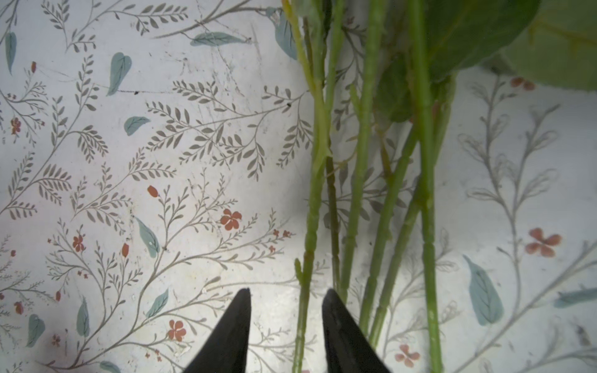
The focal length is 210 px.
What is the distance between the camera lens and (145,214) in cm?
15.5

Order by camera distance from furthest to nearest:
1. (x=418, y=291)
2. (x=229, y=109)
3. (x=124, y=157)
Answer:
(x=124, y=157), (x=229, y=109), (x=418, y=291)

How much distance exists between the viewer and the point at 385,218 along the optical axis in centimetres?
11.8

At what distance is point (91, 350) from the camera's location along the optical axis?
0.565 ft

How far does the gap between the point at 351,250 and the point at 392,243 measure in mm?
23

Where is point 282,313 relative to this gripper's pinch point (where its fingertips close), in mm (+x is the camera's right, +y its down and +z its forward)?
(-2, 29, 39)

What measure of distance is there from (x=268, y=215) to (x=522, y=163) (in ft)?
0.442

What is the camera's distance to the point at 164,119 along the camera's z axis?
148mm

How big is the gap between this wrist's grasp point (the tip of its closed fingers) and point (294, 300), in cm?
4.3

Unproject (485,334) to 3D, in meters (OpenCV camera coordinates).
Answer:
(0.104, 0.075, 0.109)

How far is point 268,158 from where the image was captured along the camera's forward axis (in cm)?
13.2

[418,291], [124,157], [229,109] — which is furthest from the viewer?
[124,157]

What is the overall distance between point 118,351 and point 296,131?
21.2 cm

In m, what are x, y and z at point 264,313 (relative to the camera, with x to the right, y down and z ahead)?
(-0.015, 0.081, 0.137)

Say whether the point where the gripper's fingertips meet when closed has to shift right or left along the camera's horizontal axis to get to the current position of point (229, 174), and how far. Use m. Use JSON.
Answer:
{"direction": "left", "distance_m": 0.038}

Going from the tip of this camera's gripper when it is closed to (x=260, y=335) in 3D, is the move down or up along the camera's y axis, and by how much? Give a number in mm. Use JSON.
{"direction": "down", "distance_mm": 45}

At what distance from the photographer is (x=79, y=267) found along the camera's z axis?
0.171 meters

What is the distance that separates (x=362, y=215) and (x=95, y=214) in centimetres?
20.0

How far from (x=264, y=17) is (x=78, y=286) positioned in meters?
0.241

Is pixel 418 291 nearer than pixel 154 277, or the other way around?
pixel 418 291

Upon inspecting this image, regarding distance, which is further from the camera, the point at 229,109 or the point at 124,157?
the point at 124,157

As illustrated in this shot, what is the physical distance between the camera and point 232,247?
14.0cm

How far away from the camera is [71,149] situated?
0.168 m

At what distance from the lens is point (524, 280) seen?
105 millimetres

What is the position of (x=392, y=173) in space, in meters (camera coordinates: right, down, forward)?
(0.058, -0.004, 0.116)

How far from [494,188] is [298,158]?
10.2 centimetres

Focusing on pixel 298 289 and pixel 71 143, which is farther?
pixel 71 143
